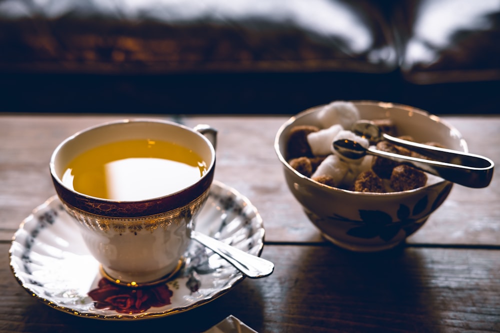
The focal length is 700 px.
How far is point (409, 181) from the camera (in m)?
0.391
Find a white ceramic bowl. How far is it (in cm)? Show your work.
Position in the image: (370, 207)
Opposite edges: (307, 216), (463, 140)
Size in pixels = sqrt((463 - 307)^2 + (216 - 140)^2) = 174 px
Real size: about 9.9 cm
Distance = focal length * real size / size in pixels = 700 * 9.9 / 174 = 39.8 cm
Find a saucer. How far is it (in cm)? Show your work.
Position in the image: (105, 299)
Opposite edges: (15, 275), (261, 249)
Size in pixels = sqrt((261 - 15)^2 + (275 - 249)^2) = 247 px
Real size: about 14.1 cm
Distance = focal length * real size / size in pixels = 700 * 14.1 / 247 = 40.0 cm
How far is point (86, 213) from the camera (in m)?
0.361
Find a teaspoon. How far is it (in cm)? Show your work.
Position in the image: (236, 256)
Opposite edges: (191, 233), (270, 273)
Size in pixels = sqrt((270 - 191)^2 + (273 - 233)^2) = 89 px
Real size: about 4.8 cm
Distance = focal length * real size / size in pixels = 700 * 4.8 / 89 = 37.8 cm
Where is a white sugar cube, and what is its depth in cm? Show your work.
Position in the image: (338, 114)
Opposite edges: (317, 116), (359, 113)
Size in pixels = sqrt((359 - 317)^2 + (116 - 113)^2) = 42 px
Real size: about 2.7 cm
Distance = focal length * real size / size in pixels = 700 * 2.7 / 42 = 45.0 cm
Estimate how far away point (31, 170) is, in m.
0.506
